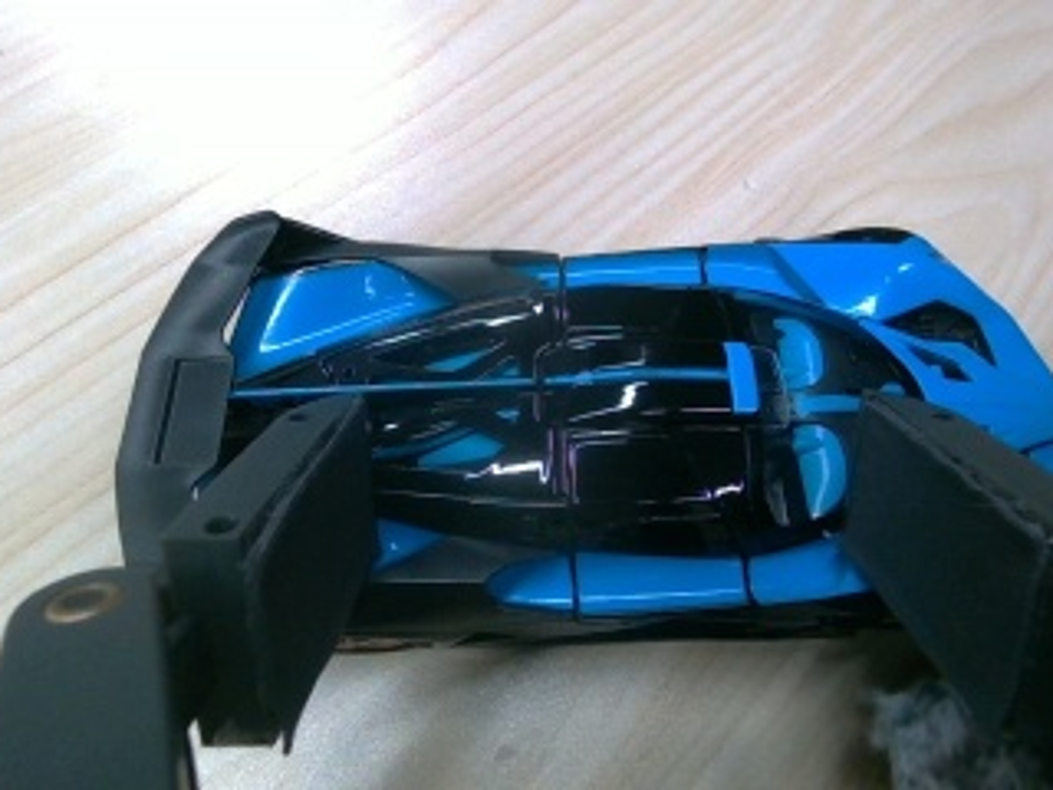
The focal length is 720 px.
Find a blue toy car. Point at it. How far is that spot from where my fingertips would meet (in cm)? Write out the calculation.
Where the fingertips would meet: at (604, 443), depth ≈ 11.4 cm
Blue toy car: at (613, 393), depth ≈ 9.4 cm
Ahead = object depth − fingertip depth = 9.4 − 11.4 = -2.0 cm
Right of the fingertips ≈ 0.0 cm
Down from the fingertips ≈ -0.8 cm
Total distance = √(ahead² + right² + down²) = √((-2.0)² + 0.0² + (-0.8)²) = 2.2 cm
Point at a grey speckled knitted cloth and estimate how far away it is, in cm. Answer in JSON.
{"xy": [942, 755], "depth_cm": 9.0}
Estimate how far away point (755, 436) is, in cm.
10.5
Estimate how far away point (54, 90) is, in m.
0.18
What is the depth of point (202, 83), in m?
0.18
